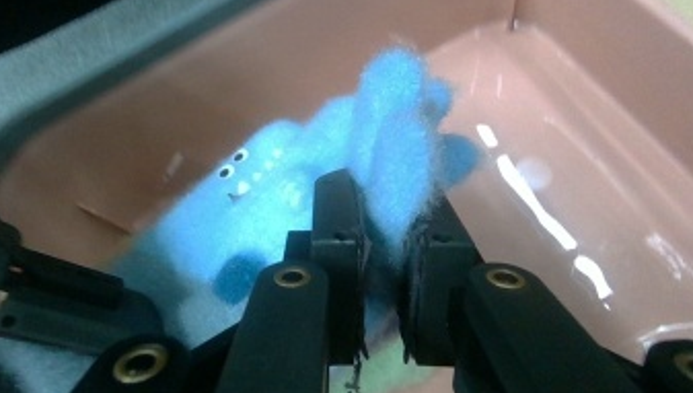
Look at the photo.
- From the camera's point of view, which is nearer: point <245, 42> or point <311, 89>?
- point <245, 42>
- Could you check if point <611, 340> is closer to the camera than 7 centimeters? (Y/N)
- N
- Guess how far point <21, 143> is from the lens. I need it in centimeters.
- 17 centimeters
- Check: point <412, 229> nearer than 6 centimeters to camera? (Y/N)
- N
- distance camera point <136, 145>
I need it in centimeters.
- 20 centimeters
- Camera distance of point <451, 21> in centimeters?
- 23 centimeters
- How far is point <245, 42> to point <311, 89> in centimeters?
- 5 centimeters
- Measure the straight-line distance from point <412, 229> to point <611, 340>. I need it in centimeters.
- 14 centimeters
